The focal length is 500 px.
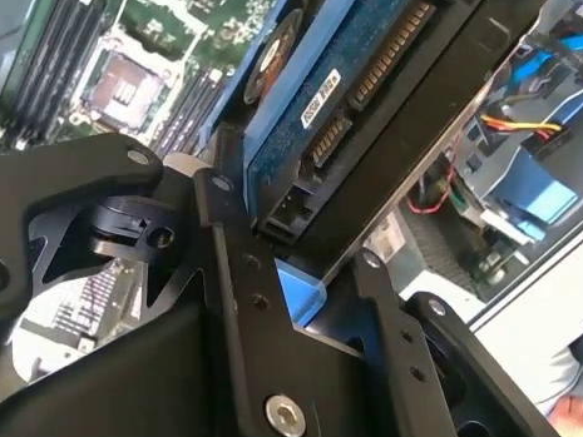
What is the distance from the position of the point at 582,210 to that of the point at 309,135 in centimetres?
31.5

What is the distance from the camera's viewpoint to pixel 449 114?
0.318 feet

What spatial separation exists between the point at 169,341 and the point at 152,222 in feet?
0.107

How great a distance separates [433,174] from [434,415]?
34.0 centimetres

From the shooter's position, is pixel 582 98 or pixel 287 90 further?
pixel 582 98

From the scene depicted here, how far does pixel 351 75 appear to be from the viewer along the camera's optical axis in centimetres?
10.2

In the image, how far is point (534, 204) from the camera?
34.5cm

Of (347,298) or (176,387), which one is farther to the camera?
(347,298)

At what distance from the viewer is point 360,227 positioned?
0.360 feet

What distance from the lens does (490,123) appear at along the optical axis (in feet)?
0.977

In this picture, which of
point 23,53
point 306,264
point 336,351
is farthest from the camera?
point 23,53

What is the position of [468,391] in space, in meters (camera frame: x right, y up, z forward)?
(0.035, -0.034, 0.100)

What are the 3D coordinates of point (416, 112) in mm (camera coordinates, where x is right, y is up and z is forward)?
(24, 21, 97)

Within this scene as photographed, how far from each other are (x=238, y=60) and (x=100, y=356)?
1.243 ft

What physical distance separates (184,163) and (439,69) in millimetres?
61

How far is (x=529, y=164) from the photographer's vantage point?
1.185 feet

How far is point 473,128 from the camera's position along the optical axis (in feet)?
1.260

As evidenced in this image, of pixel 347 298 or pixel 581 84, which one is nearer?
pixel 347 298

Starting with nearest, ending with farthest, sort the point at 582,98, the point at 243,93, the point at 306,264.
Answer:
the point at 306,264, the point at 243,93, the point at 582,98

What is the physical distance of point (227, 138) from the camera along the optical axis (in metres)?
0.144

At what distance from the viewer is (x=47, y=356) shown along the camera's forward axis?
38.0 centimetres

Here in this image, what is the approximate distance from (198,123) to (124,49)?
0.289ft

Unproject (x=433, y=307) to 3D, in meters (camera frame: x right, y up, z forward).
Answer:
(0.032, -0.020, 0.115)
